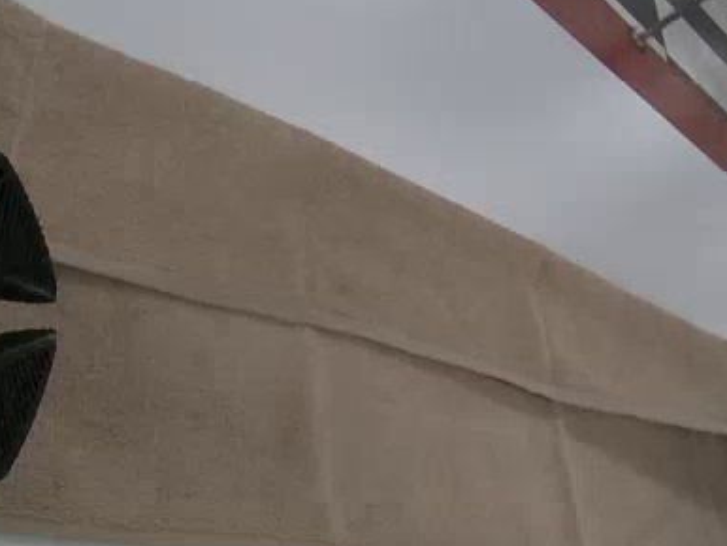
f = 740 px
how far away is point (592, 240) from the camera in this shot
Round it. 24 inches.
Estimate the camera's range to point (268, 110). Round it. 16 inches.
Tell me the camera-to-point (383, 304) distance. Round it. 16 inches.
